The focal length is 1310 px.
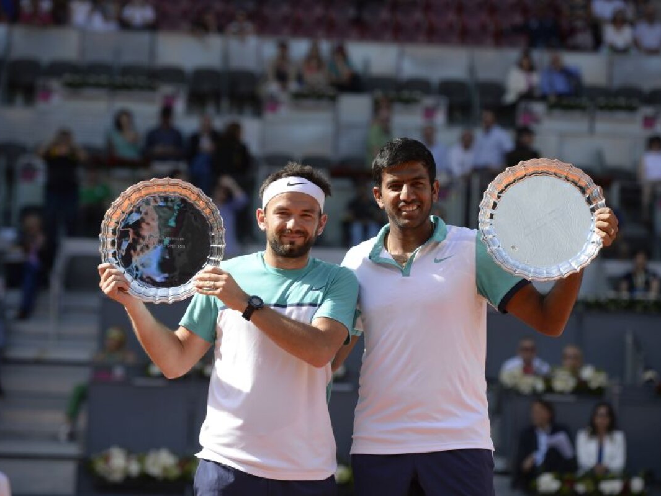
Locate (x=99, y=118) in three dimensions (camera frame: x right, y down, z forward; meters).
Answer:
(-3.05, -1.71, 17.33)

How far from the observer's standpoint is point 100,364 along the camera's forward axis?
11486 millimetres

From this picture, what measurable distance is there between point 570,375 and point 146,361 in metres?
3.75

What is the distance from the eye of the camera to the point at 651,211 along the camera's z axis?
1509 cm

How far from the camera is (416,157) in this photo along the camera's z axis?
4702mm

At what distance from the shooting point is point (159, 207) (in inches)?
191

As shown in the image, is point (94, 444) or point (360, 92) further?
point (360, 92)

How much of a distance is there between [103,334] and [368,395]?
8.63 meters

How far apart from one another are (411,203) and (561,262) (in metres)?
0.58

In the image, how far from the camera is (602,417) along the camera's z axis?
35.8 ft

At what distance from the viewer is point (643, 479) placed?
10348 millimetres

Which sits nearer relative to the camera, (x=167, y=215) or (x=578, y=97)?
(x=167, y=215)

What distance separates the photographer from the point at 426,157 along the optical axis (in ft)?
15.5

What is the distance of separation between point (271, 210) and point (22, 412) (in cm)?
917

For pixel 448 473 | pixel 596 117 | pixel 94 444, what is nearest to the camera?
pixel 448 473

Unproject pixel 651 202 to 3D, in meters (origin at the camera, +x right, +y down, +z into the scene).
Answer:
(3.71, -0.52, 15.11)

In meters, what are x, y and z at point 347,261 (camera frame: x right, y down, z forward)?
(0.07, 0.05, 4.95)

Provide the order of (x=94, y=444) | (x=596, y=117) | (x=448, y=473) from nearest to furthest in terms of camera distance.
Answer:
(x=448, y=473)
(x=94, y=444)
(x=596, y=117)

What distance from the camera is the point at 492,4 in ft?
71.0

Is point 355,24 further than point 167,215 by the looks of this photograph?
Yes

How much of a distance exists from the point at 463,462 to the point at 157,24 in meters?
16.9

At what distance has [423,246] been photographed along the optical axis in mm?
4780

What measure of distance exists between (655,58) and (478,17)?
3.01 meters
